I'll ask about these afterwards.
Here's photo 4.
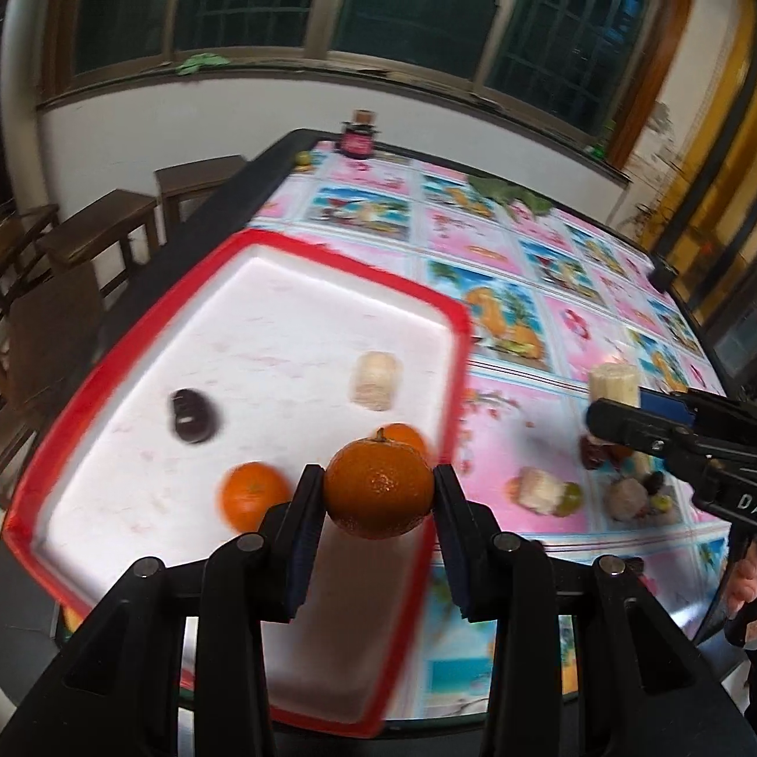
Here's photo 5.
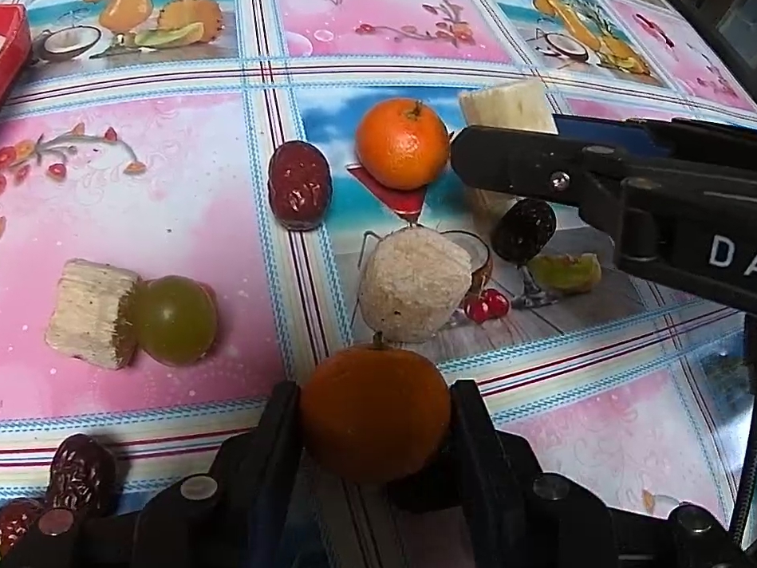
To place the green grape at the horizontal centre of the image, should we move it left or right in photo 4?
left

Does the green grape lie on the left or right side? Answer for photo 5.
left

